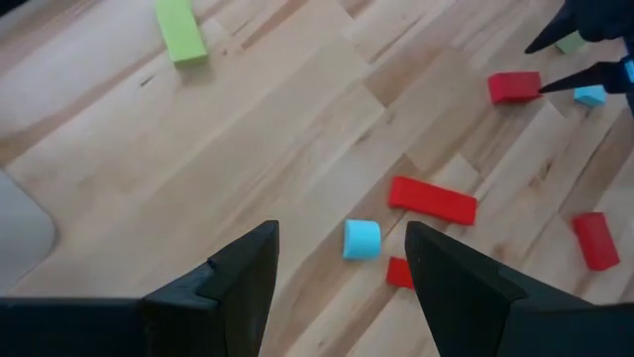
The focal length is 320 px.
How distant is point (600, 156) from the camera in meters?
0.40

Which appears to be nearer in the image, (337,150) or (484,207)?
(337,150)

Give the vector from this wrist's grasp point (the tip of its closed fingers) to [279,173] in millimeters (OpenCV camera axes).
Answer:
(-46, -27, 185)

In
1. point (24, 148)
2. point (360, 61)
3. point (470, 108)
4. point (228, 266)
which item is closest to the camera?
point (228, 266)

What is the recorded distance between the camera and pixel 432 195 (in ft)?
1.04

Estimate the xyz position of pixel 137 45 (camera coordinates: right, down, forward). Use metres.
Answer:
(-0.159, -0.119, 0.277)

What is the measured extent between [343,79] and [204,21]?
141 mm

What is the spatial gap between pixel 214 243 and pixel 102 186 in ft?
0.33

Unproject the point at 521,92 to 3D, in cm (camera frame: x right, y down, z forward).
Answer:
(22.7, -10.0, 35.7)

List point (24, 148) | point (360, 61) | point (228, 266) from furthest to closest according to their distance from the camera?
point (360, 61)
point (24, 148)
point (228, 266)

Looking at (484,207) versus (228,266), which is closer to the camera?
(228,266)

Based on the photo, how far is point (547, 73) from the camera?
1.281ft

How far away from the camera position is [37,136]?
0.25m

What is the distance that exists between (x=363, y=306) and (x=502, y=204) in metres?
0.19

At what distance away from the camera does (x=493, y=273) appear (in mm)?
70

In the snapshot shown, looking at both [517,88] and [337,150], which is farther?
[517,88]

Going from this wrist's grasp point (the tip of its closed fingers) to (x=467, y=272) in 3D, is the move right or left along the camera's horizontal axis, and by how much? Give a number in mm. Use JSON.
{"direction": "right", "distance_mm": 24}

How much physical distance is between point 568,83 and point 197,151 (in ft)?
1.26

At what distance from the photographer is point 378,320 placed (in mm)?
300

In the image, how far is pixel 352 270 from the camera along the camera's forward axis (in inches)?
11.80

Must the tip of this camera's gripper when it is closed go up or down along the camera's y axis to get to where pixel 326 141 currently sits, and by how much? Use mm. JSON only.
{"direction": "up", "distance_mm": 58}

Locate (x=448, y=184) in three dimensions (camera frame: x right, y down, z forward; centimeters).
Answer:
(13.6, 0.4, 33.7)

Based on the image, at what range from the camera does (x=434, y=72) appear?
350 mm

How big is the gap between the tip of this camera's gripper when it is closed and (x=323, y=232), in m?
0.19

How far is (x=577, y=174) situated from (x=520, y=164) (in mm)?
83

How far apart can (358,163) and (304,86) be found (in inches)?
3.56

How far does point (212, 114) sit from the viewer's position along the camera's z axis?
28.6 centimetres
